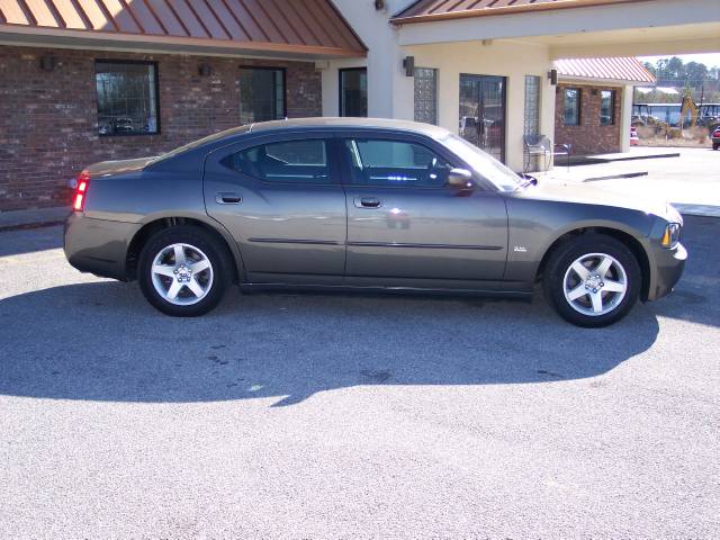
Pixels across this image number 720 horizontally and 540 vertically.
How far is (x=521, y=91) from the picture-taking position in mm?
18906

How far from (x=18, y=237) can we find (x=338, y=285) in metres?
5.78

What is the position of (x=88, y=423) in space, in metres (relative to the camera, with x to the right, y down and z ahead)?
(-1.53, 0.87, 4.45)

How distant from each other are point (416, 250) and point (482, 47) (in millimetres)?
12190

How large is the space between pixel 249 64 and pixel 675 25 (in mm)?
7564

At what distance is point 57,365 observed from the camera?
5414 mm

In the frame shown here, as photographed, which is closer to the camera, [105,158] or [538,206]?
[538,206]

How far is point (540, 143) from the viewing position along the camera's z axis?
19.5 meters

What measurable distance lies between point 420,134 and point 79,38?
7.29 metres

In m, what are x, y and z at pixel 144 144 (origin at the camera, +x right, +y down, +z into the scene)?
(-3.76, -2.19, 13.73)

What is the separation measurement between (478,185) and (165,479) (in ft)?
11.6

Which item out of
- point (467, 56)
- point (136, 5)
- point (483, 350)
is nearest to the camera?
point (483, 350)

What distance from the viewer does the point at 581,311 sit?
6.27 metres

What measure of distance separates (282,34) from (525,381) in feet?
33.6

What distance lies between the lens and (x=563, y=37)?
52.4 ft

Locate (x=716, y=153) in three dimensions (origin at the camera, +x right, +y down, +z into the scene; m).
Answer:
(14.09, -4.61, 31.16)

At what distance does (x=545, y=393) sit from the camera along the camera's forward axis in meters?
4.94

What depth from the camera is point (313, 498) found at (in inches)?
143

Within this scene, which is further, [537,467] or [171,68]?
[171,68]

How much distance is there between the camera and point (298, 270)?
643 cm

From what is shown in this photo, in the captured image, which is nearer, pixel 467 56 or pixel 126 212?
pixel 126 212

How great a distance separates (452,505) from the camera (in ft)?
11.7

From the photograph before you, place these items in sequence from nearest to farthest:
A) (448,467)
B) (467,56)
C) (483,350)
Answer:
(448,467)
(483,350)
(467,56)
